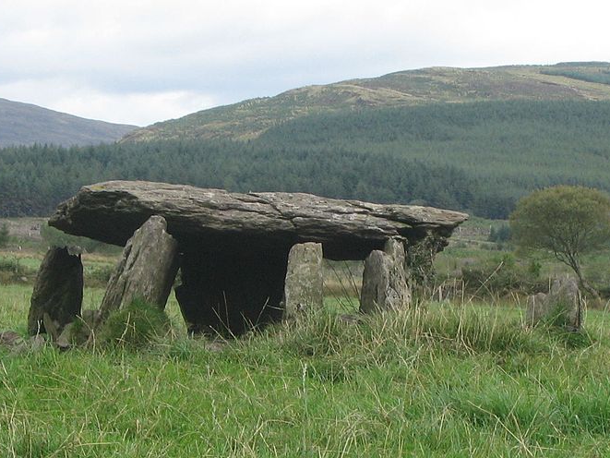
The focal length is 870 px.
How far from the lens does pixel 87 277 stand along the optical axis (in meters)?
35.3

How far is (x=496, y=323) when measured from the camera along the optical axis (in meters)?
9.63

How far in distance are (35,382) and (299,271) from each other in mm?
4387

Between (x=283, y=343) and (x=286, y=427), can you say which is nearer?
(x=286, y=427)

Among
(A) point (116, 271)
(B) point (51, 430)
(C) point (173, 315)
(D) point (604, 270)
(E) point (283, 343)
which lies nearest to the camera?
(B) point (51, 430)

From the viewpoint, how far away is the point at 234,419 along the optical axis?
691cm

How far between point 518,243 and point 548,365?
52.1m

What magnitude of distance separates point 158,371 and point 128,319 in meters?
1.80

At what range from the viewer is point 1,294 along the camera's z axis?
24944 millimetres

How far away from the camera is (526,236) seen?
58.1 metres

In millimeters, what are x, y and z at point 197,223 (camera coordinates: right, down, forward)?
(-1564, -74, 12637)

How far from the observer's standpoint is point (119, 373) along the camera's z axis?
824cm

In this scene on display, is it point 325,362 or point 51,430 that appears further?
point 325,362

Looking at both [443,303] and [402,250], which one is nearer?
[443,303]

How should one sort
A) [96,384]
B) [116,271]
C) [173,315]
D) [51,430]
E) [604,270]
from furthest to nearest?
1. [604,270]
2. [173,315]
3. [116,271]
4. [96,384]
5. [51,430]

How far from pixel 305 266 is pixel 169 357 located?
115 inches

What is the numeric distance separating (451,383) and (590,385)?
122 centimetres

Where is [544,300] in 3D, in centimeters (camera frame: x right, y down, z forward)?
(317, 94, 1154)

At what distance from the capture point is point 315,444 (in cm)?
627

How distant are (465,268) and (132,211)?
24.5m

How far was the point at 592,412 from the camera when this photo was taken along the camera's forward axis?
7.05 metres

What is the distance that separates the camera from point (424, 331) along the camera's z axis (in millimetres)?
9520

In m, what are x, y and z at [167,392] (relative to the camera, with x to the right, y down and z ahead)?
(-1.22, 1.46, 7.69)
